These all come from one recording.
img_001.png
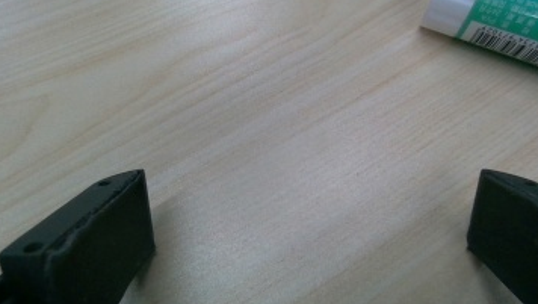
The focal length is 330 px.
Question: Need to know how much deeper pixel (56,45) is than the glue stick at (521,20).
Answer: about 0.025 m

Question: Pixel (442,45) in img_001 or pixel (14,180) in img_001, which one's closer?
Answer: pixel (14,180) in img_001

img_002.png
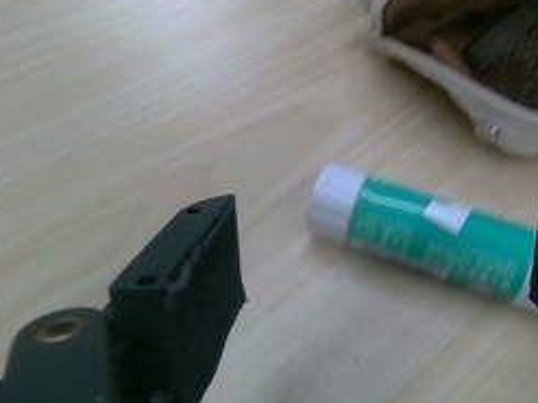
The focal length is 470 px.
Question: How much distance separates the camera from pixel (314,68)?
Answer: about 0.219 m

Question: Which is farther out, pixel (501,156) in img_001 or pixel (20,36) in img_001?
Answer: pixel (20,36) in img_001

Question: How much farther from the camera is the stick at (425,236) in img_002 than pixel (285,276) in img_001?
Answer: 0.051 m

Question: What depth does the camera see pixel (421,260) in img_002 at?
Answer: about 0.149 m

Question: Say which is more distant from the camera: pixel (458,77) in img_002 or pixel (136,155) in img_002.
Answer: pixel (136,155) in img_002

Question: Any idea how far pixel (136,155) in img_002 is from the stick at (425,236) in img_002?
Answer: about 0.119 m

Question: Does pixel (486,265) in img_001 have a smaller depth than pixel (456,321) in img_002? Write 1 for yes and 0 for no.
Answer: 1

